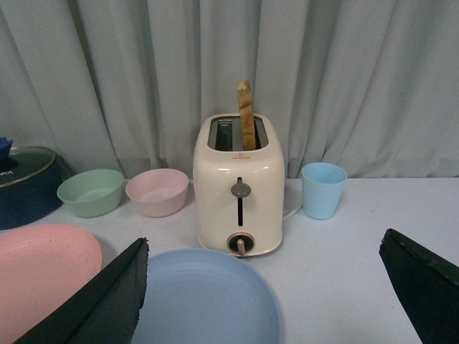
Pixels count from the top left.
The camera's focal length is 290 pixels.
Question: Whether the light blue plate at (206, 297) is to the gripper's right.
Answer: nope

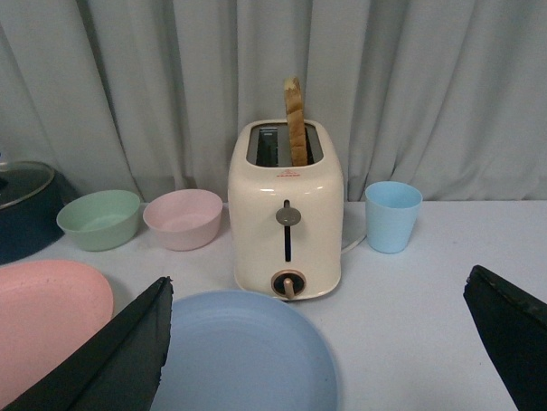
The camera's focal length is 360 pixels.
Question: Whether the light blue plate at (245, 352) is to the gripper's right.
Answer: nope

